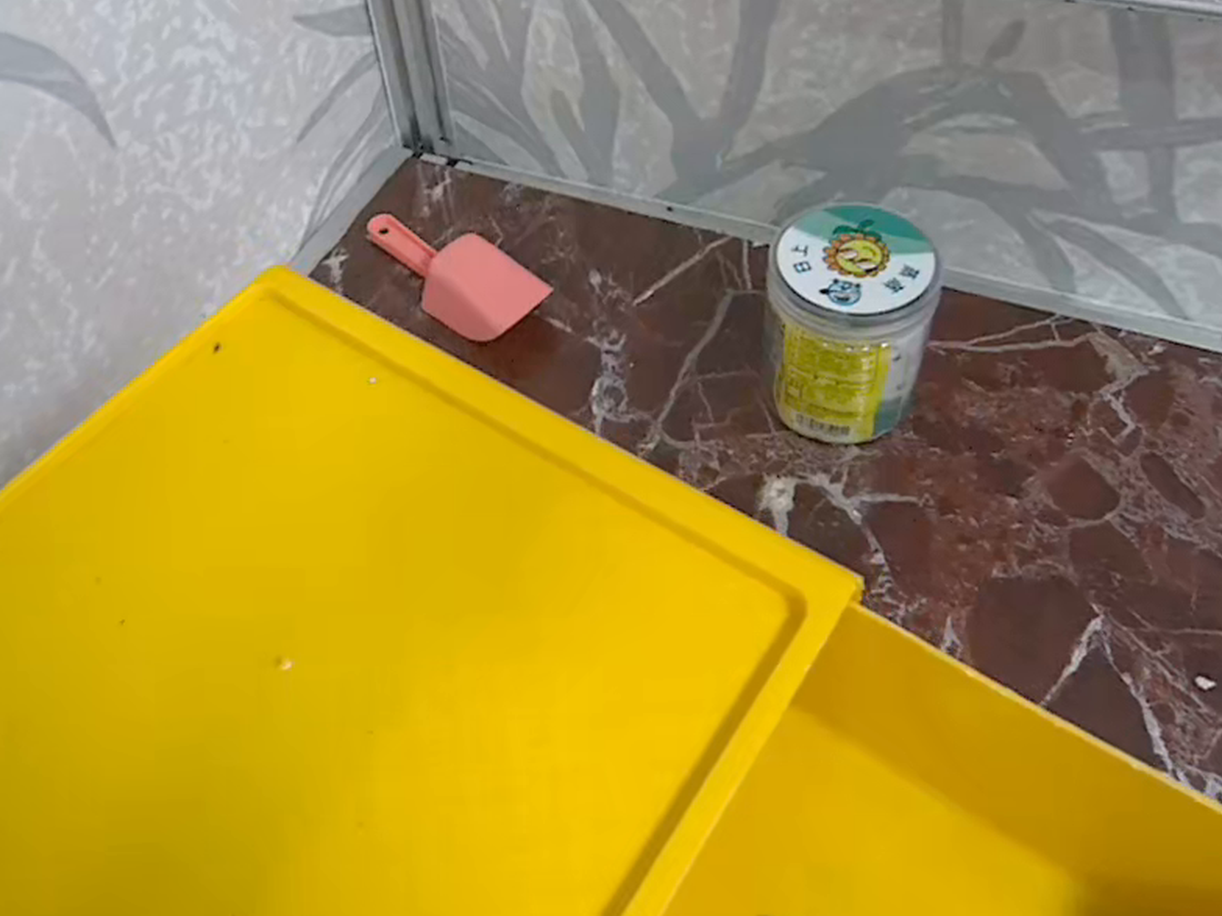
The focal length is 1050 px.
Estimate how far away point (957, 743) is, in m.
0.26
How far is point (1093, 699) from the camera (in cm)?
45.7
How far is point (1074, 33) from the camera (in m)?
0.57
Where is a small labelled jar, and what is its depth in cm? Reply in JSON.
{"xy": [851, 289], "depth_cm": 50.6}
